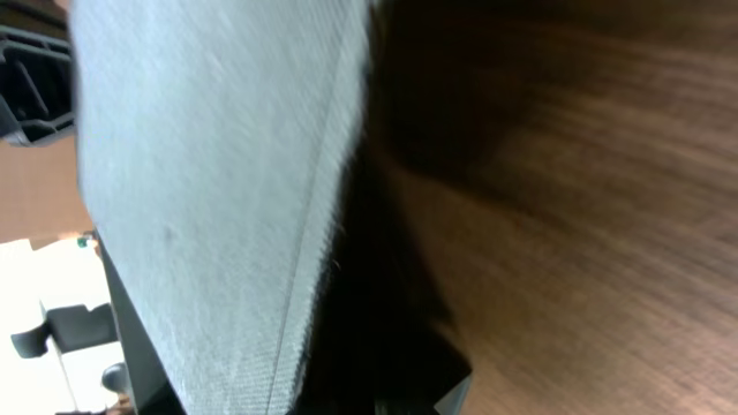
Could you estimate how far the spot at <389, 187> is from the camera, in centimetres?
About 14.2 cm.

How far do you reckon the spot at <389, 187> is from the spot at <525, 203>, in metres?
About 0.052 m.

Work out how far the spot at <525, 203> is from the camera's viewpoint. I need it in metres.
About 0.104 m.

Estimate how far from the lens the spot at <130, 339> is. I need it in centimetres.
About 23.9 cm.

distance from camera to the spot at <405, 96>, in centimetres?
About 12.7 cm.

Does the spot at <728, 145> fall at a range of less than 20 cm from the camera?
Yes.

